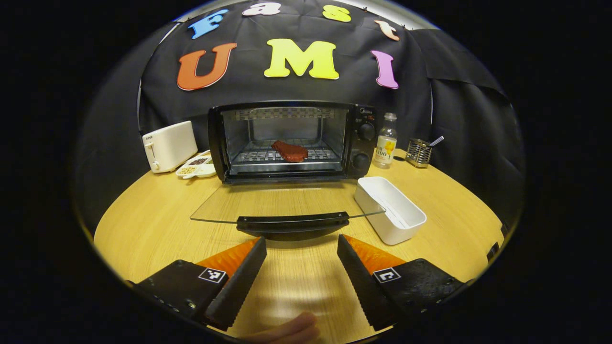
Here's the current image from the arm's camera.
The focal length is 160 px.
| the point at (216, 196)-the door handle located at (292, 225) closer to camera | the door handle located at (292, 225) |
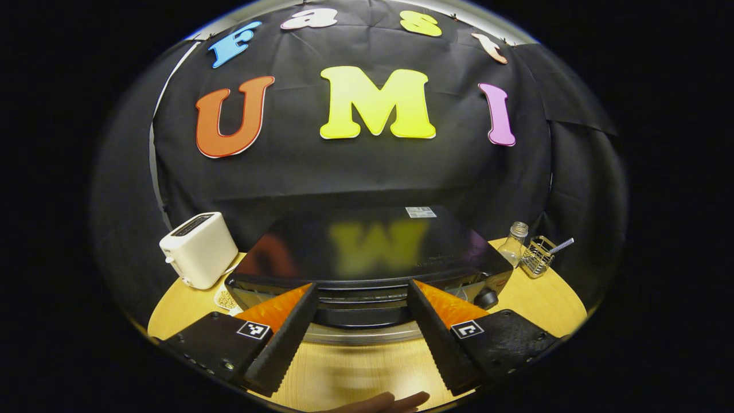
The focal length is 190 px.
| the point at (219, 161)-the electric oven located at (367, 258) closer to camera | the electric oven located at (367, 258) |
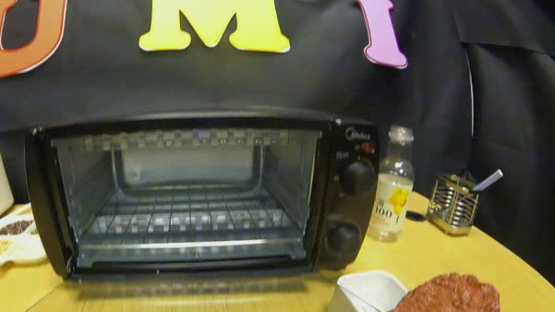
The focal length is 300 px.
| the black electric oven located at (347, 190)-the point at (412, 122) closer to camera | the black electric oven located at (347, 190) |
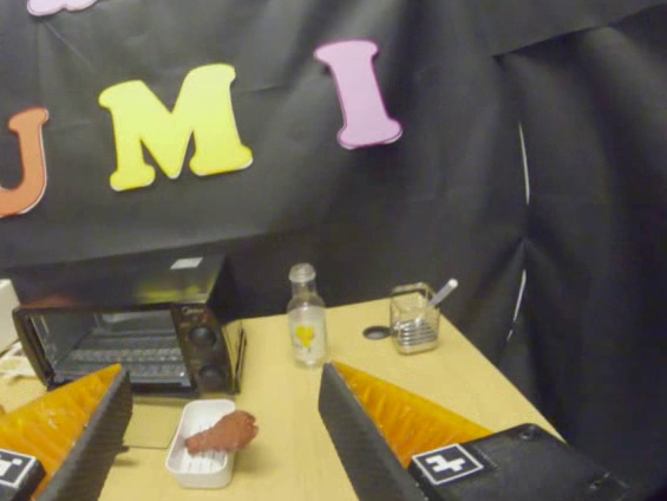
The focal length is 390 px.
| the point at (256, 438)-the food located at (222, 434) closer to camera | the food located at (222, 434) |
